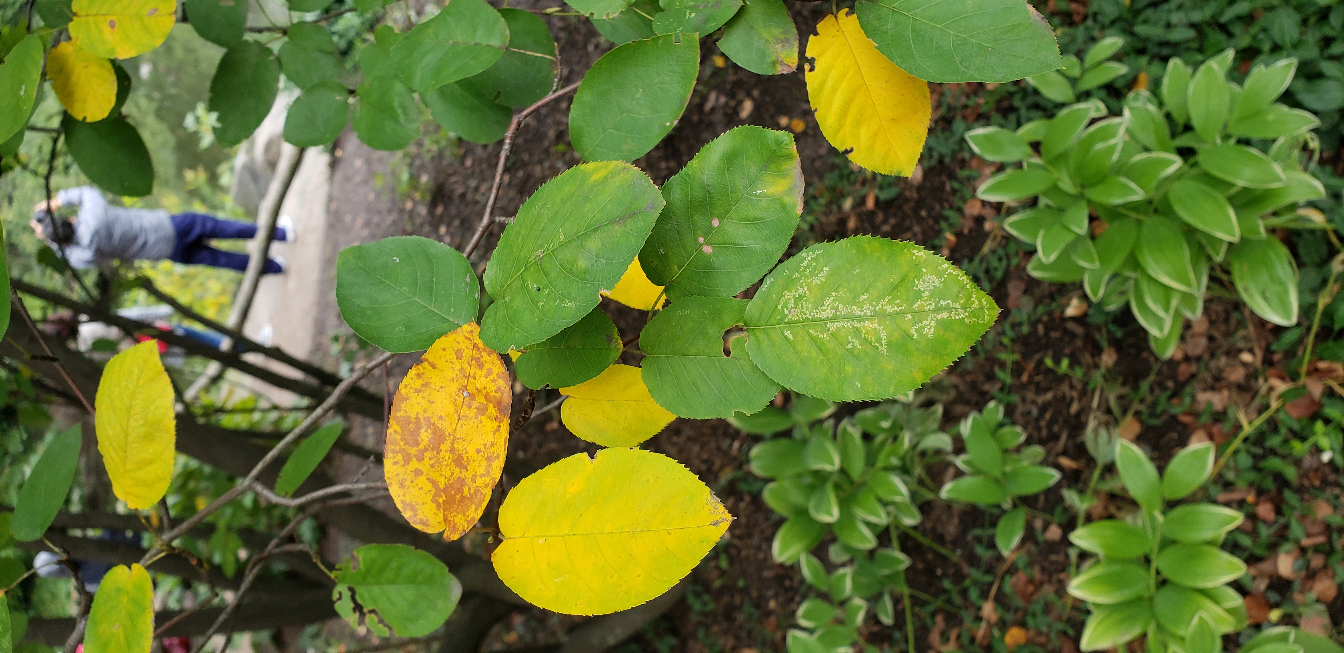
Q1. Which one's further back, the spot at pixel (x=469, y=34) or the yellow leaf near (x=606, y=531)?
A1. The spot at pixel (x=469, y=34) is the farther one.

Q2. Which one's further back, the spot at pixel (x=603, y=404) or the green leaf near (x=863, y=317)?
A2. The spot at pixel (x=603, y=404) is the farther one.

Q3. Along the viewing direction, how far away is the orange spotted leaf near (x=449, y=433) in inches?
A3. That's 11.5 in.

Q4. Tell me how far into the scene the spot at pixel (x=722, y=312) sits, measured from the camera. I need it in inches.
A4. Maybe 11.7 in.

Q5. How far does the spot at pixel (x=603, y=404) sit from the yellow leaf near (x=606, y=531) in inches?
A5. They're about 2.6 in apart.

